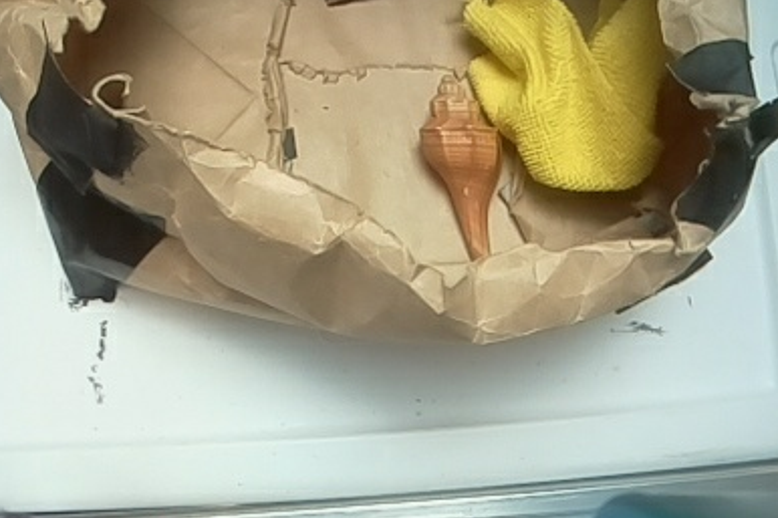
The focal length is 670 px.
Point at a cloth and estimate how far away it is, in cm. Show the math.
Location: (571, 83)
Edges: (468, 76), (659, 86)
Span in pixels = √((659 − 468)² + (86 − 76)²) = 191 px
Real span ≈ 7.6 cm
Distance = focal length × real span / span in pixels = 670 × 7.6 / 191 = 26.7 cm
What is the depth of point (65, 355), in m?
0.28
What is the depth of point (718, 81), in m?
0.18
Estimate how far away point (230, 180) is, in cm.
17.4
